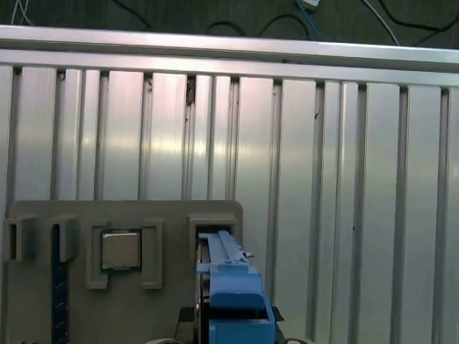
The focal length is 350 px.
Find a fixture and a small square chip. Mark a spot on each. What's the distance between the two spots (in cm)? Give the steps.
Fixture: pixel (39, 213), depth ≈ 30.7 cm
Small square chip: pixel (120, 249), depth ≈ 30.0 cm
Offset in the image plane ≈ 8.0 cm
Depth offset = 30.7 - 30.0 = 0.7 cm
Total distance = √(offset in the image plane² + depth offset²) = √(8.0² + 0.7²) = 8.0 cm
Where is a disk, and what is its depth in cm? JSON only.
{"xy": [231, 306], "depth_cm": 11.4}
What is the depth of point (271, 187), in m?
0.32
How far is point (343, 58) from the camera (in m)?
0.32
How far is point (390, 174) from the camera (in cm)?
32.4
